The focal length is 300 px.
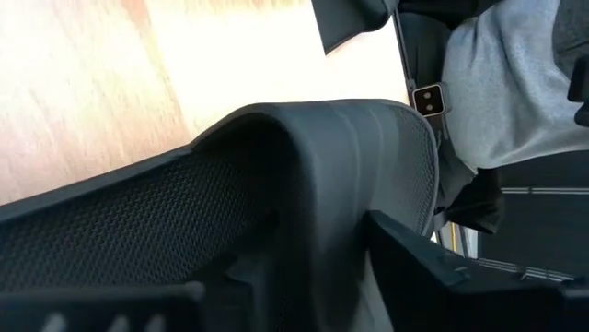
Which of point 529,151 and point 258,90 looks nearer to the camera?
point 258,90

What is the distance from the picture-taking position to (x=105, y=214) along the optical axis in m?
0.097

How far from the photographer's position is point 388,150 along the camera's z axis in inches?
4.75

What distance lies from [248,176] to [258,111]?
0.127 feet

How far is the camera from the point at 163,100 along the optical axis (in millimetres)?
259

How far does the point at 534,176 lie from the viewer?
1904 millimetres

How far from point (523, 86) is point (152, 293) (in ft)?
2.794

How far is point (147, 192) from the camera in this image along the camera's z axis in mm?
105

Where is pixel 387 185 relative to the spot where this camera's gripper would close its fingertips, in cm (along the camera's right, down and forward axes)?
(2.7, -1.2, 1.1)

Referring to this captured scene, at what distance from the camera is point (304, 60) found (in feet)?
1.156

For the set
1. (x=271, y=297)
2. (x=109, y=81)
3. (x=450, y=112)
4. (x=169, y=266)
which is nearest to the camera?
(x=271, y=297)

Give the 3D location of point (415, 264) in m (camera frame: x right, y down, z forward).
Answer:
(0.028, 0.022, 0.070)

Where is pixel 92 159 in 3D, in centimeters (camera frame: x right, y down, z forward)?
(-15.7, -0.8, 22.7)

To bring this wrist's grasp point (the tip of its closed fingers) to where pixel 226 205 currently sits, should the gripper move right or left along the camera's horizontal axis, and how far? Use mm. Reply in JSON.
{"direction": "left", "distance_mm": 39}

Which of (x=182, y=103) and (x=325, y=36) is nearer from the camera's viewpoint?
(x=182, y=103)

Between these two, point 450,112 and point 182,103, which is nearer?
point 182,103

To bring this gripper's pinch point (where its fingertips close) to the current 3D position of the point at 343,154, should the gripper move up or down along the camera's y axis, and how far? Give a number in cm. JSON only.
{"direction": "up", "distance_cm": 2.4}

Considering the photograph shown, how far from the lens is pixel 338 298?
0.097m

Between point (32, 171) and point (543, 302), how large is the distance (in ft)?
0.902

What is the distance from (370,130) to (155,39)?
0.758ft

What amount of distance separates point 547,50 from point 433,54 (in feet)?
0.761

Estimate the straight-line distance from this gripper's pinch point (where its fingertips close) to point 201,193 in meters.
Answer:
0.050

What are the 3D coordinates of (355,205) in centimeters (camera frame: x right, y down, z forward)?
(2.0, 1.2, 10.1)

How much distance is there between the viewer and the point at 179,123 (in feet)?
0.875

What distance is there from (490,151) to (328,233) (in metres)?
0.878

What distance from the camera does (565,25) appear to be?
0.618m

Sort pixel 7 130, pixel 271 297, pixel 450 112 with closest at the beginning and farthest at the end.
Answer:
pixel 271 297 < pixel 7 130 < pixel 450 112
